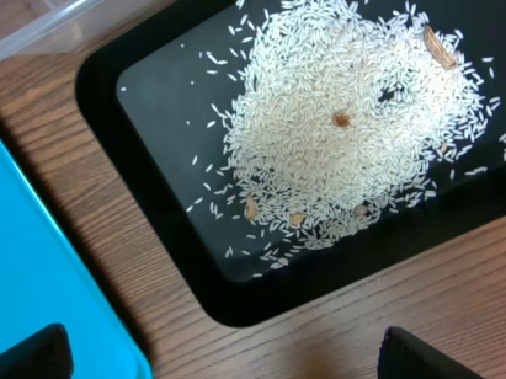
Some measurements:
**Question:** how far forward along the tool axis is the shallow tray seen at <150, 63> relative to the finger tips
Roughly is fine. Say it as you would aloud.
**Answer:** one hundred ninety-one millimetres

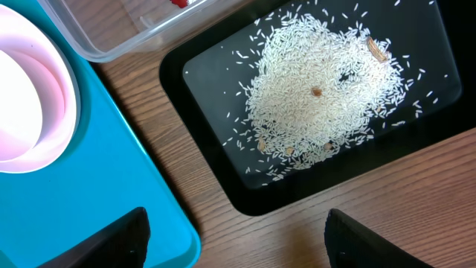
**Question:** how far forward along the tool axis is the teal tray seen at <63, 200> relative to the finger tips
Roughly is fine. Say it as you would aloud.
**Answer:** one hundred seventy-six millimetres

